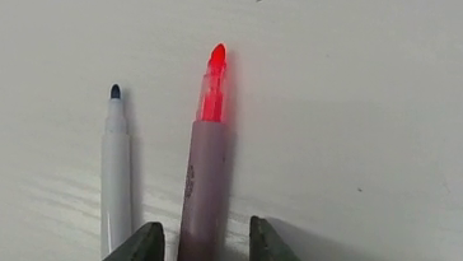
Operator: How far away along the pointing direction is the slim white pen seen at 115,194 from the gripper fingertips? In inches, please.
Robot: 0.6in
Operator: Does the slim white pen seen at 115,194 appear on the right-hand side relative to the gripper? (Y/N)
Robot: N
